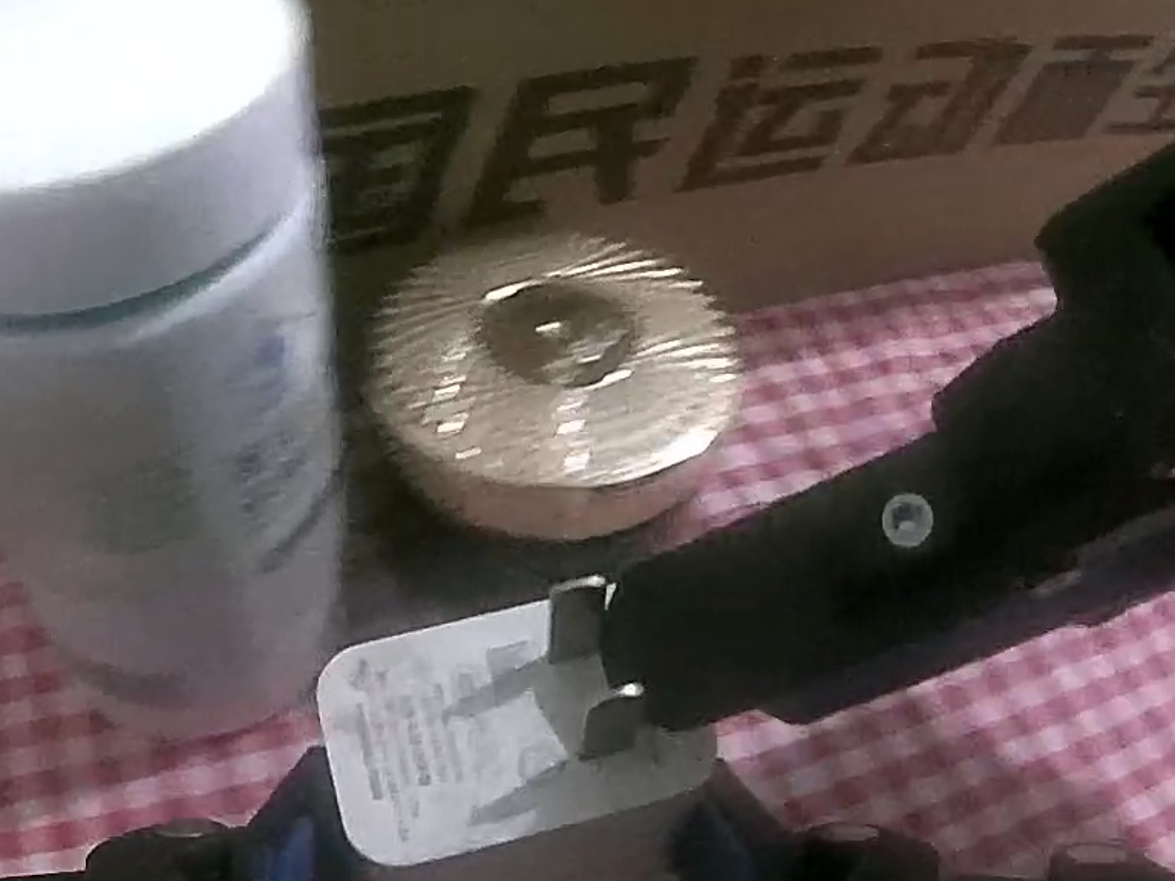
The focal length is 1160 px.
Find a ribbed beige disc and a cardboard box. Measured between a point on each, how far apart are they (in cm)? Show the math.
Ribbed beige disc: at (553, 389), depth ≈ 16.6 cm
Cardboard box: at (834, 36), depth ≈ 18.4 cm
Gap in the image plane ≈ 8.2 cm
Depth gap = 18.4 - 16.6 = 1.8 cm
Distance = sqrt(gap in the image plane^2 + depth gap^2) = sqrt(8.2^2 + 1.8^2) = 8.4 cm
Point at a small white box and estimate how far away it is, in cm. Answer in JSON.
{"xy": [477, 811], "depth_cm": 11.6}
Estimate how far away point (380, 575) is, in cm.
19.1
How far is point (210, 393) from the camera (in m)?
0.121
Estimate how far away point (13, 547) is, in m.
0.140
